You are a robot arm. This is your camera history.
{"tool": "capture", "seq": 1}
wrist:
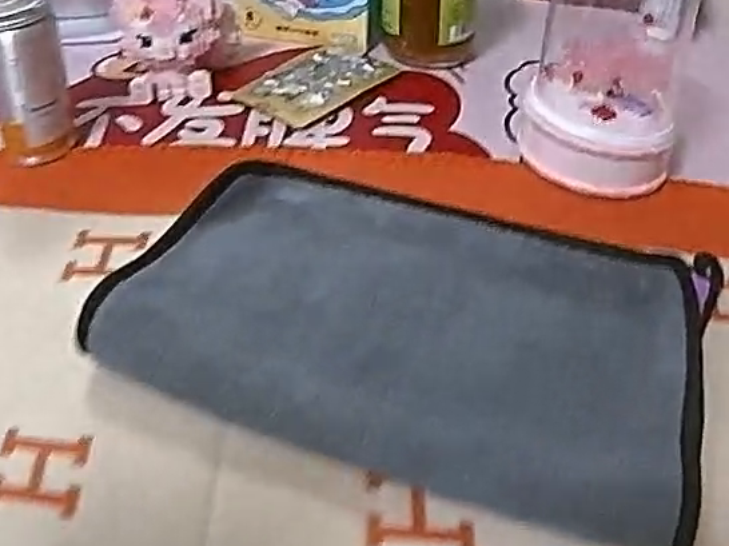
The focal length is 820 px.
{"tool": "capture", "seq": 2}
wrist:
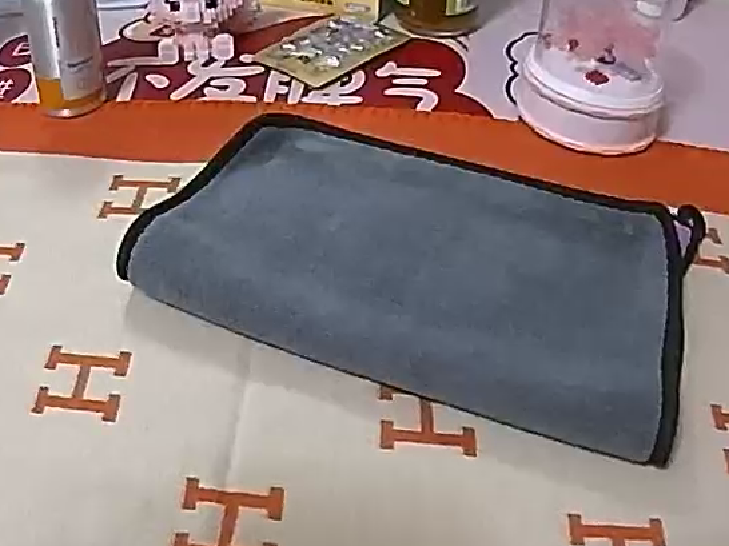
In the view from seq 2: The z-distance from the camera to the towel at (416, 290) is four hundred thirty millimetres.
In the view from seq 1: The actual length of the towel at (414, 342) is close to two hundred ninety-eight millimetres.
